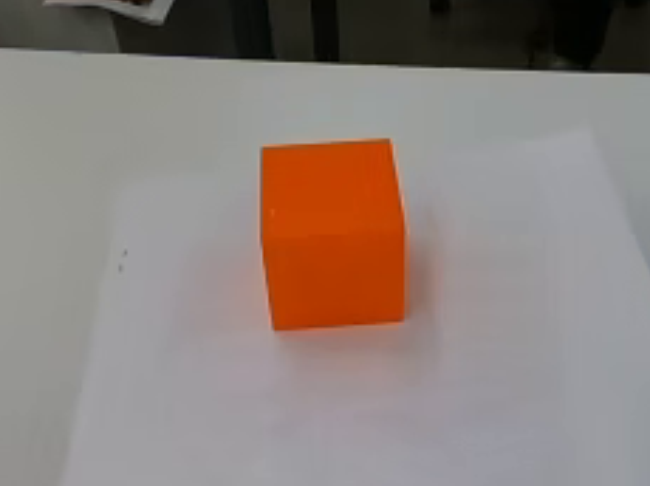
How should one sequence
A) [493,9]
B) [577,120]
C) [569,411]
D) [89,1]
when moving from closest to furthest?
[569,411]
[577,120]
[89,1]
[493,9]

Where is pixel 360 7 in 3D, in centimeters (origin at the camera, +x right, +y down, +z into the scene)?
(10.8, -72.6, 260.9)

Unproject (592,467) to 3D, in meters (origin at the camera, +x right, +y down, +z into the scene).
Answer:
(0.084, 0.071, 0.272)

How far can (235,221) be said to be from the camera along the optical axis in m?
0.366

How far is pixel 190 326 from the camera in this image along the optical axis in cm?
32.6

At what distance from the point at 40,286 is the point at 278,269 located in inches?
13.02

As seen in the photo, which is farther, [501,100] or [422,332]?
[501,100]

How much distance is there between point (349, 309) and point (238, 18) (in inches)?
43.55

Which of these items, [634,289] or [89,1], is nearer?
[634,289]

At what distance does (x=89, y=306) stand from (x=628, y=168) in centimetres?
39.8

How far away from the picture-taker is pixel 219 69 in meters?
0.762

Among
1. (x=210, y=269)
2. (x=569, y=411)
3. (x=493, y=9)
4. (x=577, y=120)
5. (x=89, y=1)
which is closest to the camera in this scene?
(x=569, y=411)

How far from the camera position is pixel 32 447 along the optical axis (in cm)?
49.8

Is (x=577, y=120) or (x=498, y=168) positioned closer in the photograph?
(x=498, y=168)

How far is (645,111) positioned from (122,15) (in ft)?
3.782

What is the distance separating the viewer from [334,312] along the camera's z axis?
320 millimetres

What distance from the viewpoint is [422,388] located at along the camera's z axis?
0.987 feet

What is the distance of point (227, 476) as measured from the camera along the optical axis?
280 mm

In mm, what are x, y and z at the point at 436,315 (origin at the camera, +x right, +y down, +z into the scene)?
(42, 27, 324)

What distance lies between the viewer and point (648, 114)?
0.676 metres

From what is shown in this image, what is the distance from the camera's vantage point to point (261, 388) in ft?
1.001

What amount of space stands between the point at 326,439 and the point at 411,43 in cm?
226.3
